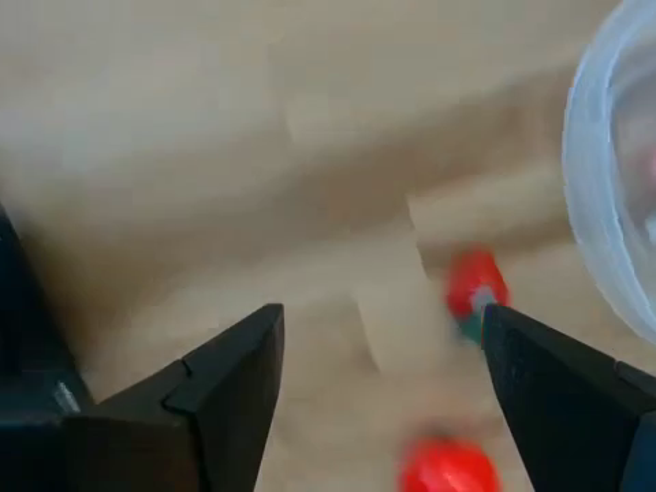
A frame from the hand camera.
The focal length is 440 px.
the spot at (134, 453) observed depth (centimeters): 4.6
the spot at (459, 336) camera depth (centimeters): 24.7
distance from camera to the spot at (424, 398) (centimeters): 26.2
greater camera distance (the spot at (67, 153), the spot at (500, 387)): spot at (67, 153)
farther of the spot at (567, 353) and the spot at (484, 142): spot at (484, 142)
